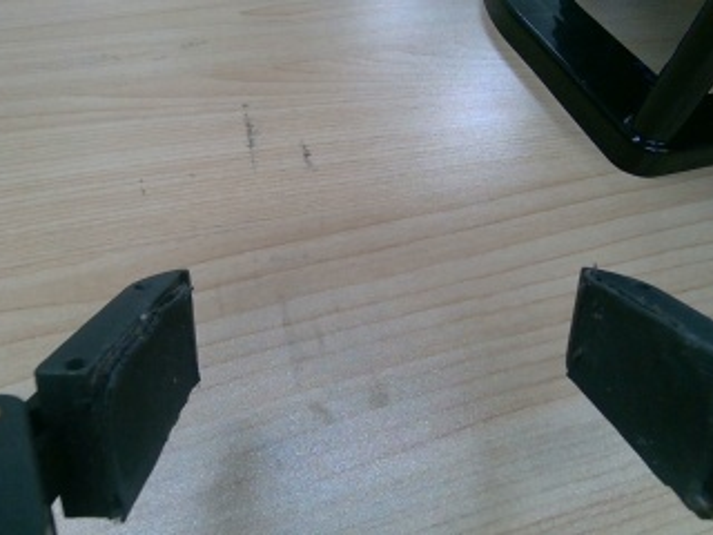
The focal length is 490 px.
Prompt: Who's farther from the camera here, the point at column 500, row 317 or the point at column 471, row 45?
Response: the point at column 471, row 45

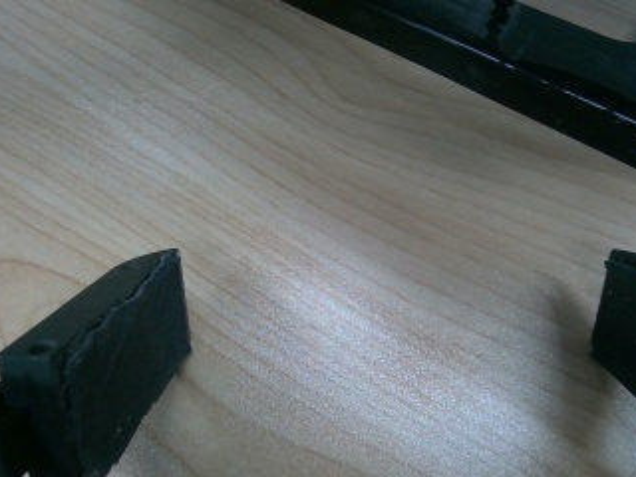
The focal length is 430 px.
Prompt: Who's farther from the camera here, the point at column 255, row 386 or the point at column 154, row 183?
Response: the point at column 154, row 183

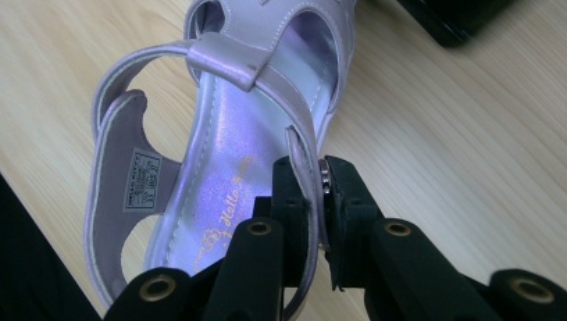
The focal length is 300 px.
Prompt: Who's farther from the camera here, the point at column 17, row 168 or the point at column 498, row 257?
Response: the point at column 17, row 168

